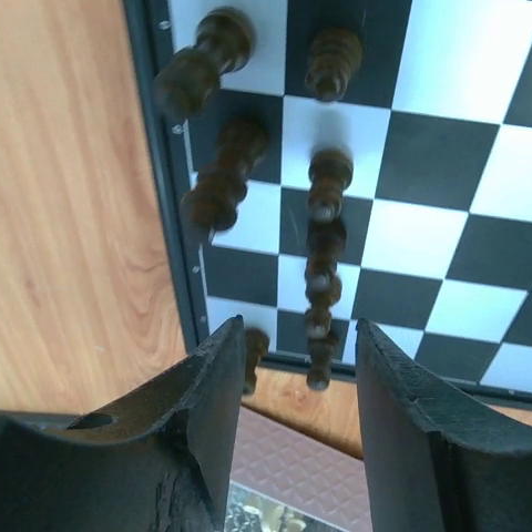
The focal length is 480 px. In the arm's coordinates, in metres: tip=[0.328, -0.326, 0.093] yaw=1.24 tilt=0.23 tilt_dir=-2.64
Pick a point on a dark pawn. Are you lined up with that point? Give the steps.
Dark pawn: at (336, 44)
Where the gripper would land: (320, 241)
Error right in the image ≈ 0.001 m
Error up in the image ≈ 0.070 m
Image right, in the arm's axes = (cos(yaw), sin(yaw)) = (cos(1.24), sin(1.24)) = (0.325, 0.946)
Image up, in the arm's axes = (-sin(yaw), cos(yaw)) = (-0.946, 0.325)
Move = error right × image right + error up × image up = 0.001 × (0.325, 0.946) + 0.070 × (-0.946, 0.325) = (-0.066, 0.024) m
Goal = tip + move = (0.328, -0.326) + (-0.066, 0.024) = (0.262, -0.302) m
Length of the move = √((-0.066)² + 0.024²) = 0.070 m
Lined up (within 0.02 m)? 0.070 ≥ 0.02, so no
